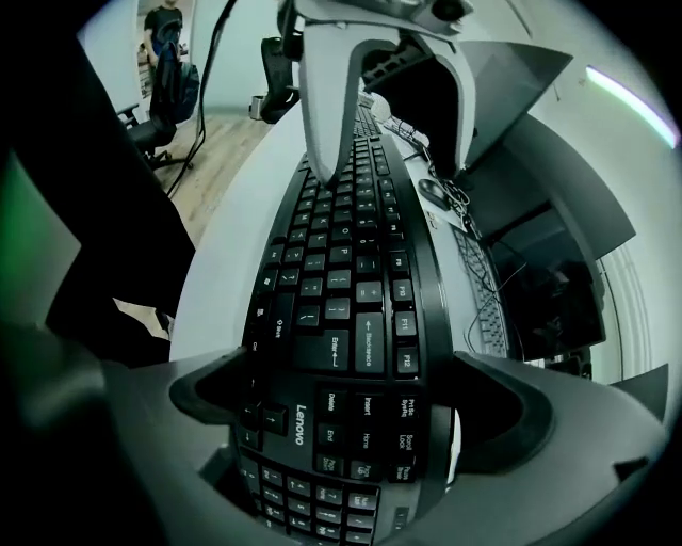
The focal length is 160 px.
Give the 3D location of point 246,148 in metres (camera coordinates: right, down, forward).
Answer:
(-0.928, -1.206, 1.176)

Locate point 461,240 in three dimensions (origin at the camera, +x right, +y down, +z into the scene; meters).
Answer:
(0.262, -0.074, 0.304)

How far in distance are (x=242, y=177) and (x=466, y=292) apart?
0.39m

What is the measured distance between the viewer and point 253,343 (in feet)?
0.35

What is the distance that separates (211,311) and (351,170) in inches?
7.43

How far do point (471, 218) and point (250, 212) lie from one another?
1.822 feet

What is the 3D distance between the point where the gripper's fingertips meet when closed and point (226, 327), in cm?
9.1

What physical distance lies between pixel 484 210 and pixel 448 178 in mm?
415

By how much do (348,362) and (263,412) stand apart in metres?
0.07

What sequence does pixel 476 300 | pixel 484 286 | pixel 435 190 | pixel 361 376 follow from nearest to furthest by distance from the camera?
pixel 361 376 < pixel 476 300 < pixel 484 286 < pixel 435 190

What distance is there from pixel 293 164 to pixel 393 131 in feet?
1.94

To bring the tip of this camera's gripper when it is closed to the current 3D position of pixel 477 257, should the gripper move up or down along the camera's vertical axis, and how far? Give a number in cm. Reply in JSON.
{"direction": "up", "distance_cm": 9.1}

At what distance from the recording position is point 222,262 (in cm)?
13.1

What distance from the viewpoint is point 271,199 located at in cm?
17.9

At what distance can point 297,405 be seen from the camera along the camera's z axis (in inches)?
3.44

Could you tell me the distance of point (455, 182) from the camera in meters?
0.46

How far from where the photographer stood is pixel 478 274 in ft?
0.92

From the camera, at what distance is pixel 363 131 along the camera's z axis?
0.34 metres

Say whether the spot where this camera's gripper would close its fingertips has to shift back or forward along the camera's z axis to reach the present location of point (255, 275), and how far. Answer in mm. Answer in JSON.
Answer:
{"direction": "forward", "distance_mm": 32}

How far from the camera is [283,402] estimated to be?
0.09 metres

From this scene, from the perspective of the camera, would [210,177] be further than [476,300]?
Yes

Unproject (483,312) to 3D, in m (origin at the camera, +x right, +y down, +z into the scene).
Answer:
(0.258, 0.072, 0.237)

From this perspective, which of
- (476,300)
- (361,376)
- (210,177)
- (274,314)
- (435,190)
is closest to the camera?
(361,376)

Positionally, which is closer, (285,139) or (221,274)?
(221,274)

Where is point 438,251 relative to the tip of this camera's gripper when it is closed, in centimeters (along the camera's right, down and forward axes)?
(17.2, -9.3, 14.6)

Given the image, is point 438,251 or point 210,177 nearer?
point 438,251

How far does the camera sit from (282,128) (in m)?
0.26
